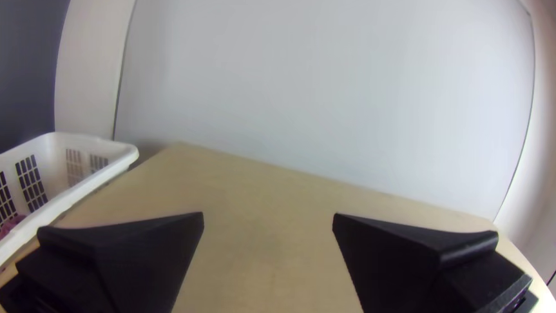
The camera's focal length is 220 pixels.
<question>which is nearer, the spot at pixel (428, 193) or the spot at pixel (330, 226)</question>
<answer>Looking at the spot at pixel (428, 193) and the spot at pixel (330, 226), what sits nearer the lens is the spot at pixel (330, 226).</answer>
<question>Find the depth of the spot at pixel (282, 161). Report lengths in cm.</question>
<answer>The distance between the camera and the spot at pixel (282, 161) comes out to 68.1 cm.</answer>
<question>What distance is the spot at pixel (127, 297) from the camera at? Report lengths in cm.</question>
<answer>In camera coordinates, the spot at pixel (127, 297) has a depth of 4.2 cm.</answer>
